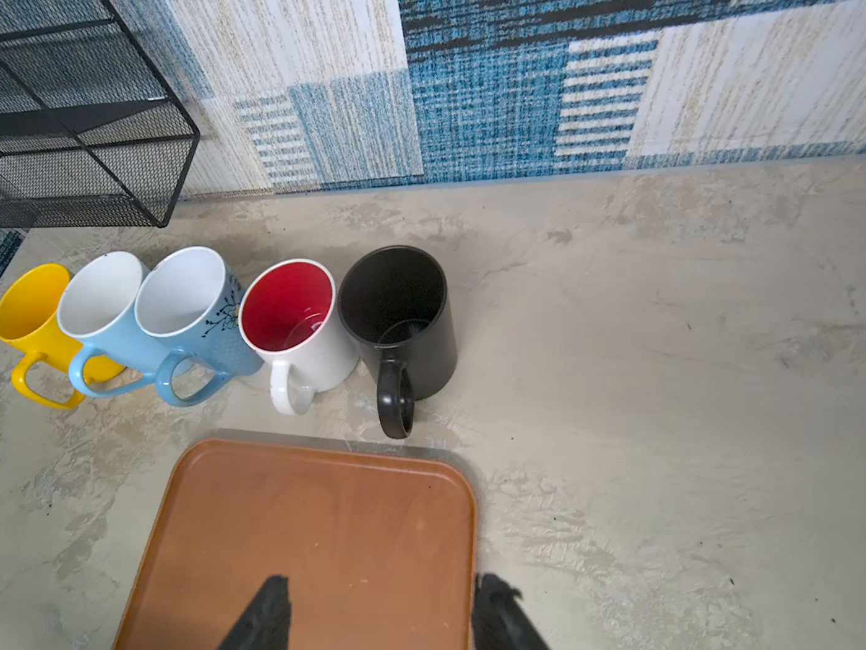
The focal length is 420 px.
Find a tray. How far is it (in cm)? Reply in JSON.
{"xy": [361, 524], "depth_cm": 32.7}
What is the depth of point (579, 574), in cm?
28.3
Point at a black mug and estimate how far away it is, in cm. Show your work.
Position in the image: (378, 298)
Edge pixels: (374, 250), (430, 395)
Span in the image = sqrt((430 - 374)^2 + (395 - 250)^2) = 155 px
Real span: about 11.8 cm
Distance = focal length * real span / span in the image = 420 * 11.8 / 155 = 32.0 cm
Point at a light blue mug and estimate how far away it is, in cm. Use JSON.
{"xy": [188, 298], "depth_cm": 38.3}
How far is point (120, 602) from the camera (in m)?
0.351
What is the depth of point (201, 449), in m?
0.384
